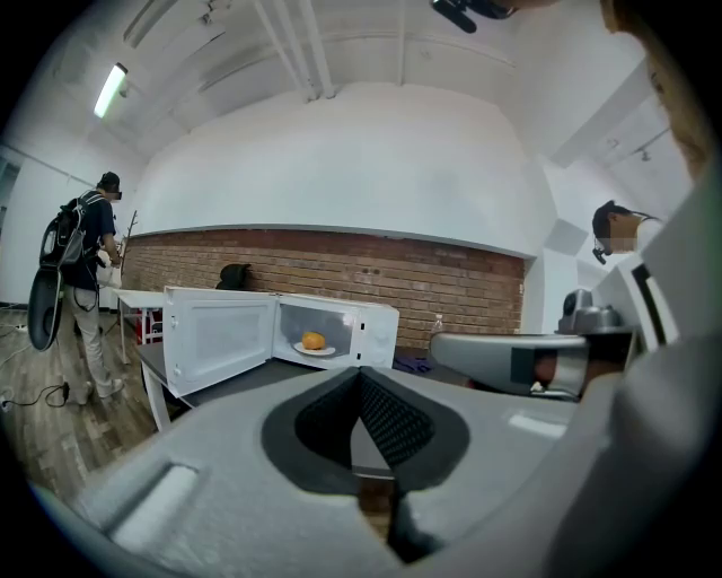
the point at column 460, row 211 depth from viewpoint: 89.4 cm
camera range to the point at column 466, row 178: 89.8 cm
Distance (the point at column 253, row 264, the point at column 466, row 178): 159.5 cm
camera-to-point at column 352, row 305 distance: 56.4 cm
